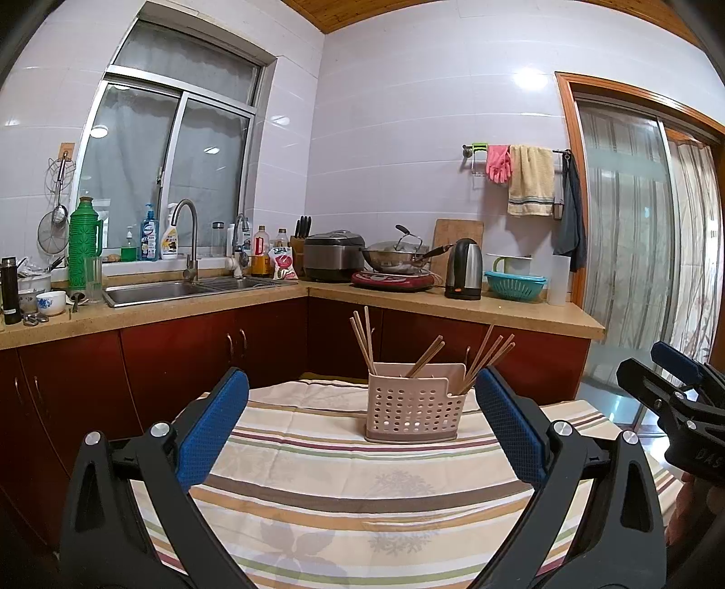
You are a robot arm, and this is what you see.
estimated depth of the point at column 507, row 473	0.36 m
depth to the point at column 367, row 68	1.52 m
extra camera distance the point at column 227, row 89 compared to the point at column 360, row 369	0.26 m
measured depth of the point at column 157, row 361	0.61 m
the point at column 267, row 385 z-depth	1.01 m
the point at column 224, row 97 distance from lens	1.24 m
